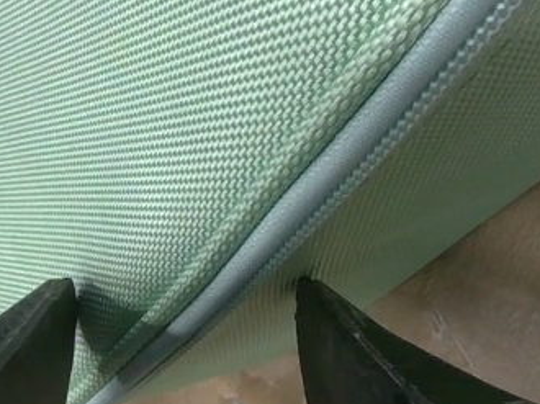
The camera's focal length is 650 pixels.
1. How far is the spot at pixel (49, 15) from where the picture was taken? [mm]
It's 143 millimeters away.
2. Is the spot at pixel (514, 90) further away from the camera than the spot at pixel (308, 385)?
nope
3. Find the distance between the spot at pixel (247, 287) and the camera. [mm]
Somewhere near 116 millimeters.
4. Is the spot at pixel (349, 195) at less than 63 millimeters from the camera?
nope
5. How far is the spot at pixel (264, 125) from where the picture was taken? [mm]
Roughly 103 millimeters from the viewpoint.
6. For this image, determine the depth of the spot at pixel (161, 10). [mm]
Close to 116 millimeters.
